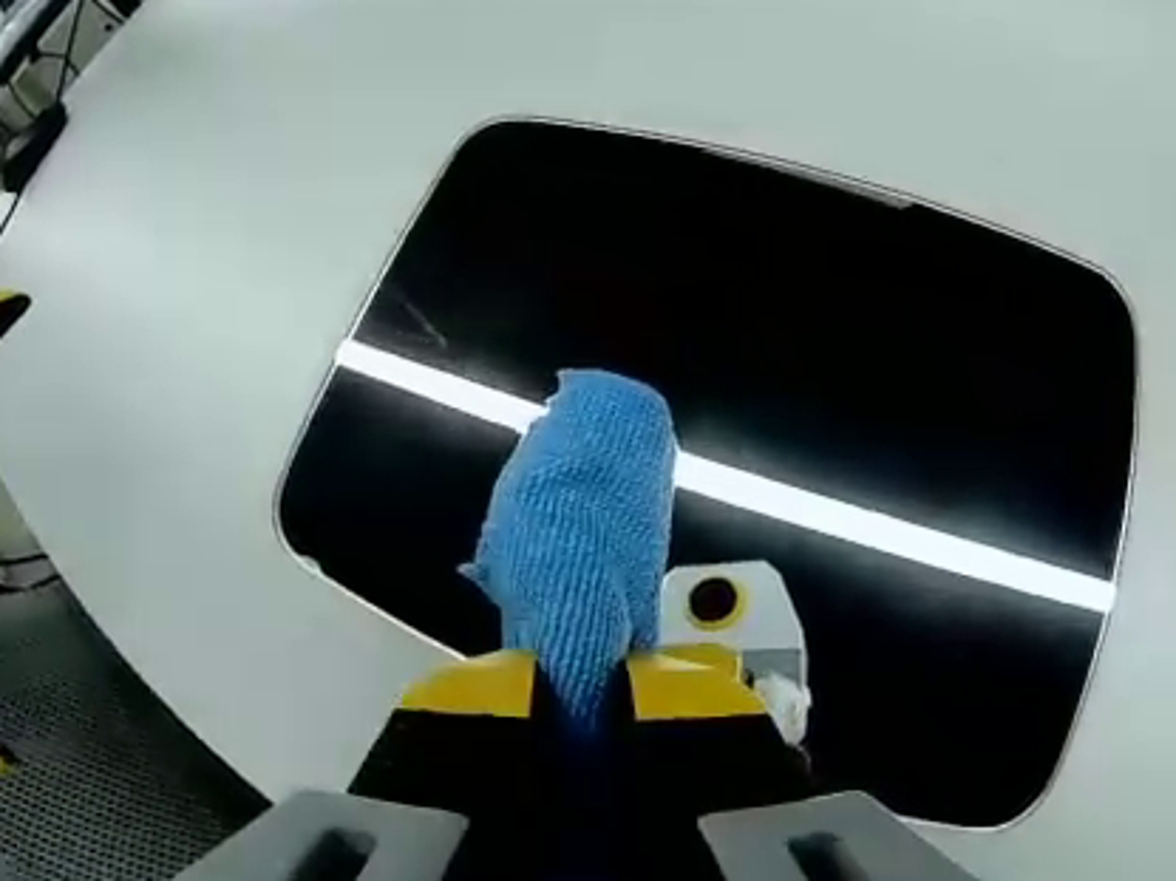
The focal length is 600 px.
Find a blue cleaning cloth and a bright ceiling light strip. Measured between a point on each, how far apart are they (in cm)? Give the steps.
Blue cleaning cloth: at (568, 562), depth ≈ 10.1 cm
Bright ceiling light strip: at (707, 477), depth ≈ 13.6 cm
Gap across the image ≈ 3.5 cm
Depth gap = 13.6 - 10.1 = 3.5 cm
Straight-line distance = sqrt(gap across the image^2 + depth gap^2) = sqrt(3.5^2 + 3.5^2) = 4.9 cm
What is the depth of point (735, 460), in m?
0.136
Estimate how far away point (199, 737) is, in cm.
14.9
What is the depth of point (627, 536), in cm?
10.6
